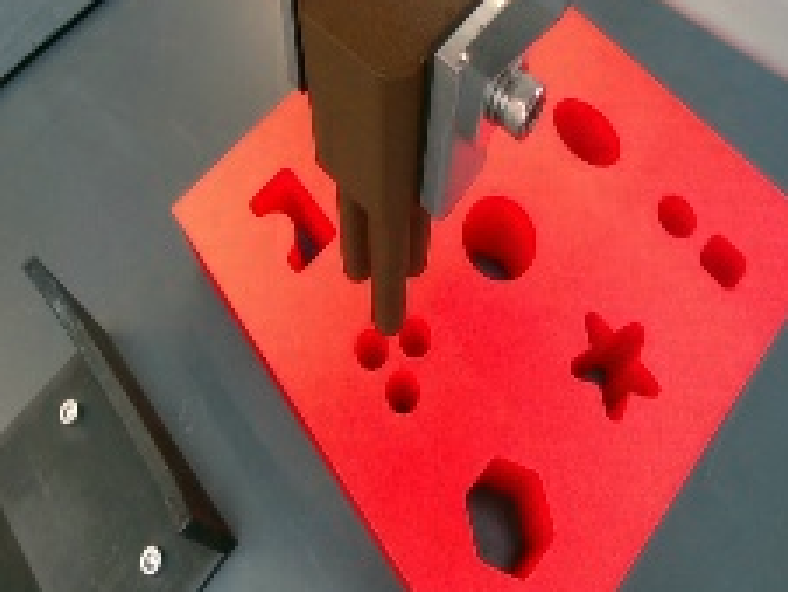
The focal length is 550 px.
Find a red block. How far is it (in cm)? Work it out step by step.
Position in the image: (642, 271)
Edges: (322, 451), (753, 170)
Size in the image = sqrt((753 - 322)^2 + (451 - 170)^2) = 515 px
Real size ≈ 23.3 cm
Depth = focal length * real size / size in the image = 550 * 23.3 / 515 = 24.9 cm
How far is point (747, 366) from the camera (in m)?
0.23
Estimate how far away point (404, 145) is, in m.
0.12
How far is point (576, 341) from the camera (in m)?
0.24
